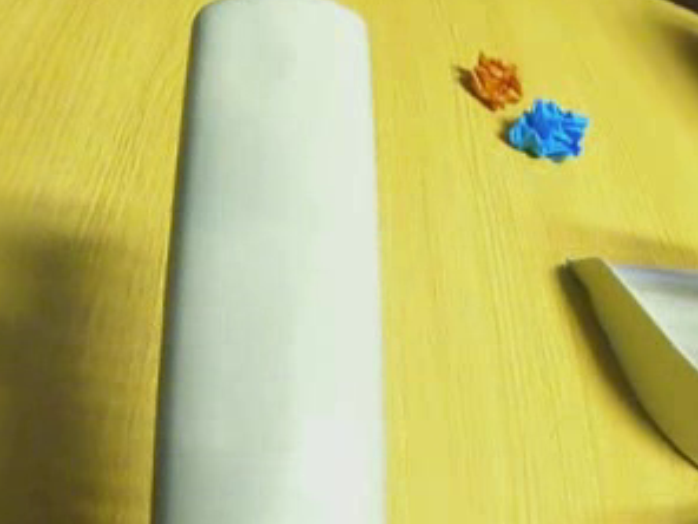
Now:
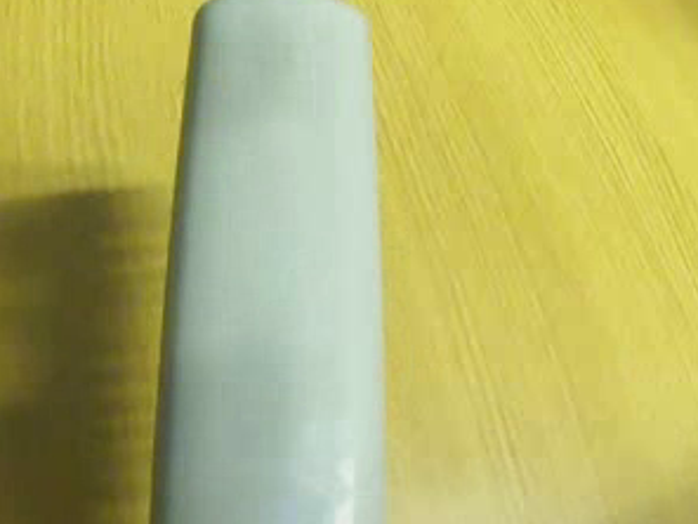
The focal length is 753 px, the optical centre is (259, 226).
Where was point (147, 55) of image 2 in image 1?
hidden
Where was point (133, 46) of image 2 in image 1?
hidden
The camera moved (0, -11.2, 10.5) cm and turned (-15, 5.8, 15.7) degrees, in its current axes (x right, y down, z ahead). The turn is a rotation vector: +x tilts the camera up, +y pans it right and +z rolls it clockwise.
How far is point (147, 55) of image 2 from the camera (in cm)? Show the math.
In image 1: hidden, so can't triangulate
Depth by eye ≈ 30.6 cm
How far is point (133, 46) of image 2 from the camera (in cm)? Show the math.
In image 1: hidden, so can't triangulate
Depth by eye ≈ 30.8 cm
